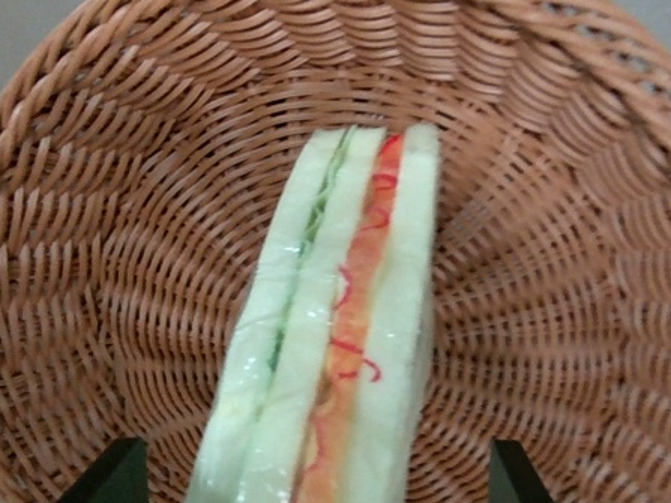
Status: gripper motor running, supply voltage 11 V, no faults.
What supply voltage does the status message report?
The reported supply voltage is 11 V.
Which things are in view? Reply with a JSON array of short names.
["sandwich", "wicker basket", "gripper fingers"]
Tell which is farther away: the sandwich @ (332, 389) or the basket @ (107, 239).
The basket
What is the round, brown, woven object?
It is a wicker basket.
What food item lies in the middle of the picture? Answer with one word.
Sandwich
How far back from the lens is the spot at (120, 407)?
0.264 metres
